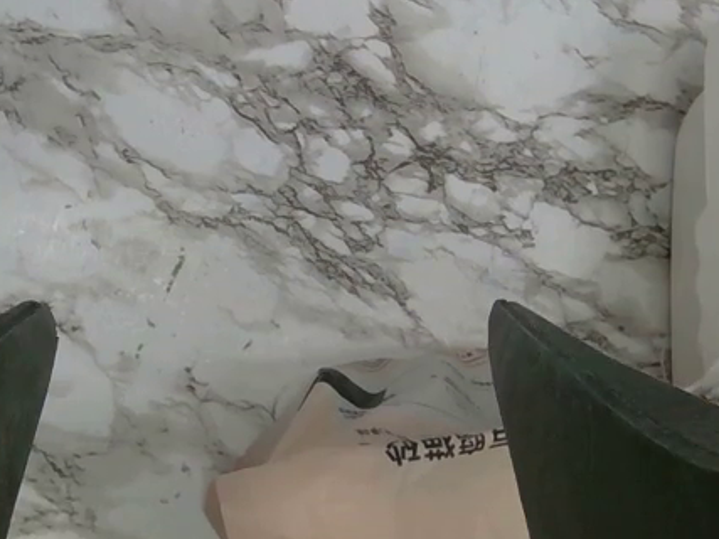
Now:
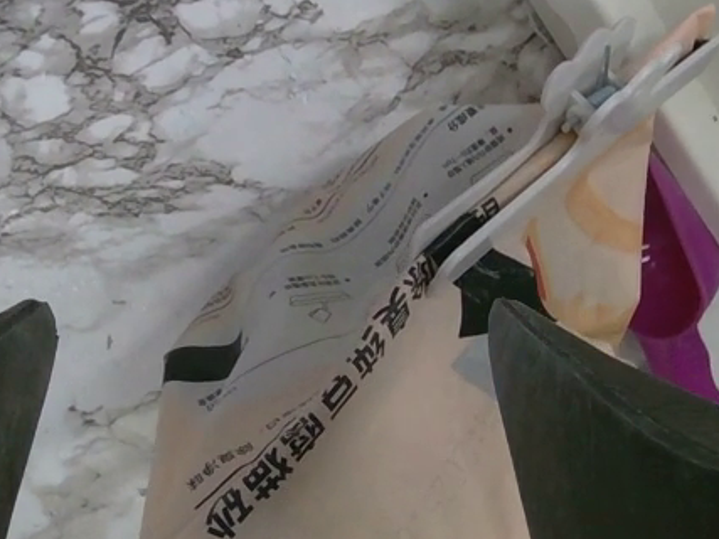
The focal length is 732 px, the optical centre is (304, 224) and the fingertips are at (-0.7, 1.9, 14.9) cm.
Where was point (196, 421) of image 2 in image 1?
[332, 419]
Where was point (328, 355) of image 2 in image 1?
[466, 427]
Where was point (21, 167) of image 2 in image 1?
[284, 193]
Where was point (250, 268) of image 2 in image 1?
[408, 359]
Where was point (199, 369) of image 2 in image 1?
[347, 393]
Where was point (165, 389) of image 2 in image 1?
[315, 388]
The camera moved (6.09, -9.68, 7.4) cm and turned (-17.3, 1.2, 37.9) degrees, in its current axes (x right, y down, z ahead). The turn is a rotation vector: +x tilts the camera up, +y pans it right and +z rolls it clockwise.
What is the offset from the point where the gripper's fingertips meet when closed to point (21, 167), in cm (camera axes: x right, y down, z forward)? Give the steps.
Same point in image 1: (284, 193)
Lens distortion: small
With the camera's turn undone = (284, 193) rotated by (17.3, -1.2, -37.9) degrees = (179, 4)
Shift in y = 4 - 167 = -163 px
Pixels from centre = 4 - 224 = -220 px
Depth = (focal length * move down - pixels from centre * move ahead) / shift = (732 * (-9.68) - (-220) * 7.4) / (-163) = (-7085.76 - (-1628)) / (-163) = -5457.76 / (-163) = 33.5 cm
Right of the camera = (x - centre x) * depth / focal length = (21 - 304) * 33.5 / 732 = -13.0 cm
Down from the camera = (y - centre y) * depth / focal length = (167 - 224) * 33.5 / 732 = -2.6 cm
Offset = (right, down, depth) - fingertips = (-13.0, -2.6, 33.5) - (-0.7, 1.9, 14.9) = (-12.3, -4.5, 18.6) cm
Would the fingertips close on that exact spot? no
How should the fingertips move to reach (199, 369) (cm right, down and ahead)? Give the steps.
Same point in image 1: (347, 393)
Lens distortion: small
With the camera's turn undone = (347, 393) rotated by (17.3, -1.2, -37.9) degrees = (355, 129)
Shift in y = 129 - 369 = -240 px
Pixels from centre = 129 - 224 = -95 px
Depth = (focal length * move down - pixels from centre * move ahead) / shift = (732 * (-9.68) - (-95) * 7.4) / (-240) = (-7085.76 - (-703)) / (-240) = -6382.76 / (-240) = 26.6 cm
Right of the camera = (x - centre x) * depth / focal length = (199 - 304) * 26.6 / 732 = -3.8 cm
Down from the camera = (y - centre y) * depth / focal length = (369 - 224) * 26.6 / 732 = 5.3 cm
Offset = (right, down, depth) - fingertips = (-3.8, 5.3, 26.6) - (-0.7, 1.9, 14.9) = (-3.1, 3.4, 11.7) cm
Would the fingertips close on that exact spot? no
